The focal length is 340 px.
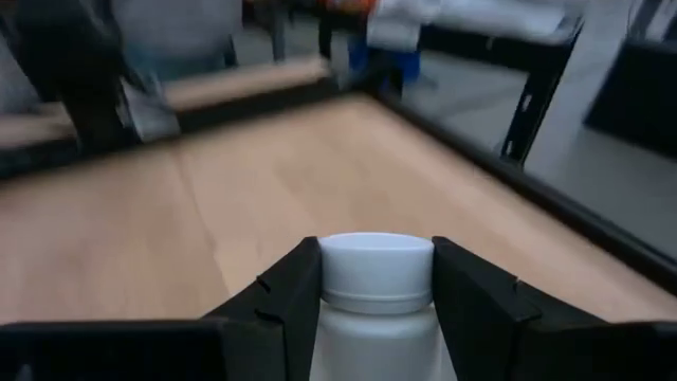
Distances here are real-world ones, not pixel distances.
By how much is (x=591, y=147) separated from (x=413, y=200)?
7.489ft

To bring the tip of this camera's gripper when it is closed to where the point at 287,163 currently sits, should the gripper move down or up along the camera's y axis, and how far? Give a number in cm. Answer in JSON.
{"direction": "up", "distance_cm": 5.2}

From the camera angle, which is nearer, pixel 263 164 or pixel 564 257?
pixel 564 257

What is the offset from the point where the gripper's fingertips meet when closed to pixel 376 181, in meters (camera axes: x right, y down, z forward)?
(0.029, -0.030, 0.266)

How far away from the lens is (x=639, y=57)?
2.007 m

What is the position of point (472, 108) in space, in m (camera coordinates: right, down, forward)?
(0.924, -0.585, 2.385)

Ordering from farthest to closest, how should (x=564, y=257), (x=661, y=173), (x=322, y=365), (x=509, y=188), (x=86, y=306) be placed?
(x=661, y=173) > (x=509, y=188) > (x=564, y=257) > (x=86, y=306) > (x=322, y=365)

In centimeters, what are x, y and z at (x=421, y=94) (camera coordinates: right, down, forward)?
(60.7, -72.7, 255.0)

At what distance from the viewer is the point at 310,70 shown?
583 millimetres

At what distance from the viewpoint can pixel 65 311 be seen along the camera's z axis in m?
0.249

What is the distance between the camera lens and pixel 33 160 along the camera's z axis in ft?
1.201

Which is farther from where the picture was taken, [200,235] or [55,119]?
[55,119]

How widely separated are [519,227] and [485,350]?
0.957ft

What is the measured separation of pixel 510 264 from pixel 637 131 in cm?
251.0

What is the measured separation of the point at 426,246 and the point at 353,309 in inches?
1.04

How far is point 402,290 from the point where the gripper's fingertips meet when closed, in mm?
22

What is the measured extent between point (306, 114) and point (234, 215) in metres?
0.213

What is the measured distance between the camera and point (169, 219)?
1.065 ft

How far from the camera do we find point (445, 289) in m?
0.087

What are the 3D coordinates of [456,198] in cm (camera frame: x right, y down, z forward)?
(12.1, 0.6, 35.5)

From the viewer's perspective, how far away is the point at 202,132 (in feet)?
1.451

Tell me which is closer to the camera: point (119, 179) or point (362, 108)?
point (119, 179)

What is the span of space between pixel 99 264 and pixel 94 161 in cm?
16.8

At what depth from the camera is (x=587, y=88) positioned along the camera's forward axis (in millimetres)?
2735

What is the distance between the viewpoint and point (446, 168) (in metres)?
0.396

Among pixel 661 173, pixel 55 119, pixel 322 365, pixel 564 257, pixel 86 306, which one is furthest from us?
pixel 661 173

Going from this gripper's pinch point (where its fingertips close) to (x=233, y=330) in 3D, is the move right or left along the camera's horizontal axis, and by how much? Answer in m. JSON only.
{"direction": "left", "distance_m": 0.023}
